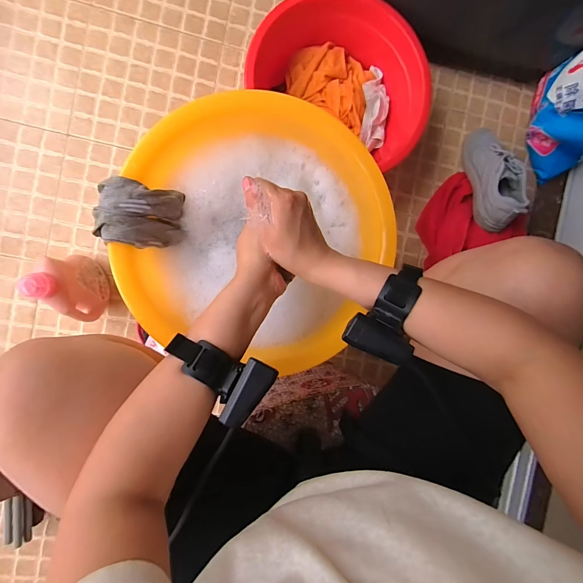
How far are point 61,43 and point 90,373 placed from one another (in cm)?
84.9

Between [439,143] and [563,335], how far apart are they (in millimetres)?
724

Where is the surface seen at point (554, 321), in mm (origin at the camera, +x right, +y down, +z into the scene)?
(258, 30, 325)

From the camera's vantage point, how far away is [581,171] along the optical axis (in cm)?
87.8

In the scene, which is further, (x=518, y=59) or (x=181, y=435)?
(x=518, y=59)

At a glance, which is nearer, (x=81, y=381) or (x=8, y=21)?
(x=81, y=381)

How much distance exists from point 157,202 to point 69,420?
27.6cm

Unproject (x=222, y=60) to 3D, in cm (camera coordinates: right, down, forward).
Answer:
(-16.7, -56.3, 80.5)

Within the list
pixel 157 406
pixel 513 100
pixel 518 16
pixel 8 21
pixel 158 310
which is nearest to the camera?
pixel 157 406

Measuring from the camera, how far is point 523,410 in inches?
11.03

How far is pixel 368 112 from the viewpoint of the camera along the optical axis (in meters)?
0.79

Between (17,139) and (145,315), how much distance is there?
644 millimetres

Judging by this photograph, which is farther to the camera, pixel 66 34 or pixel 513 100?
pixel 513 100

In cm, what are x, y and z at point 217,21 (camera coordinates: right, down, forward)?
(-17.9, -65.0, 79.7)

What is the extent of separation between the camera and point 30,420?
29.0 centimetres

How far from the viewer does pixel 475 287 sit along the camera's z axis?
0.38 meters

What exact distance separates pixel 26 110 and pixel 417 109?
0.87 meters

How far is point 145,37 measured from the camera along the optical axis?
0.78 m

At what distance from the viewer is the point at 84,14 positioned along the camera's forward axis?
0.76 meters

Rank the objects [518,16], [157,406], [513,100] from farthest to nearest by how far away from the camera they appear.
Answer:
[513,100] → [518,16] → [157,406]

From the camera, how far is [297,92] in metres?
0.78

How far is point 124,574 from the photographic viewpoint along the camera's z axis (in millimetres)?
219

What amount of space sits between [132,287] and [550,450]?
1.533 ft
